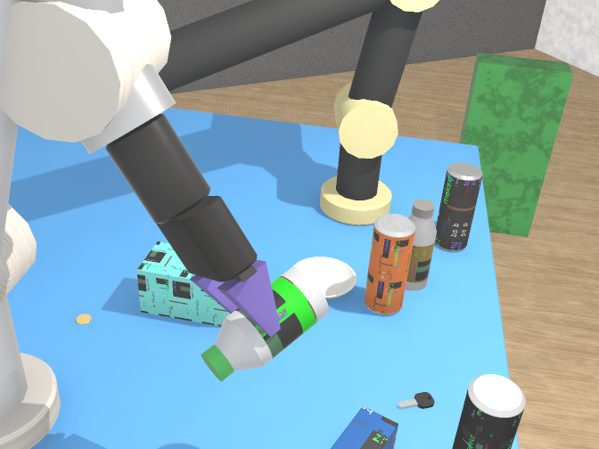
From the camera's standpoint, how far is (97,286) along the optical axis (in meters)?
0.934

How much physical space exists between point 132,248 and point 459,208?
49.2 cm

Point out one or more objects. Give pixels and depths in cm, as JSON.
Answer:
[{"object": "bottle", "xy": [421, 244], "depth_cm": 91.7}, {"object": "bowl", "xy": [329, 275], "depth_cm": 97.4}, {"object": "can", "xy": [457, 206], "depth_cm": 100.3}, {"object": "key", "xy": [419, 401], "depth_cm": 77.9}]

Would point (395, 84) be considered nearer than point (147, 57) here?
No

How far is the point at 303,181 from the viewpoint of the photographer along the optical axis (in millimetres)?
1216

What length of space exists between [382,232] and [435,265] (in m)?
0.207

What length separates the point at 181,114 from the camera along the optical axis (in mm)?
1432

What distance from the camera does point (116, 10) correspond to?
50.3 centimetres

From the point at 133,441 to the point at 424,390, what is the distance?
1.100ft

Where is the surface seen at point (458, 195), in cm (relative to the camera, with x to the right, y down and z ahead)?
(23.6, -4.3, 99.3)

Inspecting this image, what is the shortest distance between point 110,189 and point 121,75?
0.696 meters

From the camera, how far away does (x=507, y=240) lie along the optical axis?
2.622m

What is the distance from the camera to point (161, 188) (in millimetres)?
543

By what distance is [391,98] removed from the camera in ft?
3.338

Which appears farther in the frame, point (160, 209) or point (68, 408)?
point (68, 408)

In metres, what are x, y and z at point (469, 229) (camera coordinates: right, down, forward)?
(0.263, 0.008, 1.035)

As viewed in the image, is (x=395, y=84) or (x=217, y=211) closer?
(x=217, y=211)

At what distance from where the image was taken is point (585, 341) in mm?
2143
